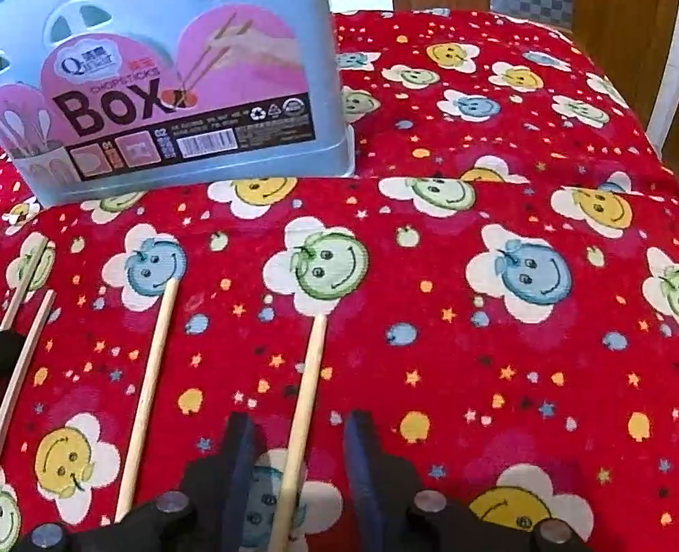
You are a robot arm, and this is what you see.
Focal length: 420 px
Input: How far into the scene is the spot at 129,66, counting from the camera?
Output: About 14.0 cm.
Input: What's the distance from my viewpoint to the spot at 447,489?
Output: About 10.2 cm.
Input: Could you estimate how far the spot at 472,219 is from the camera?
Output: About 15.6 cm.
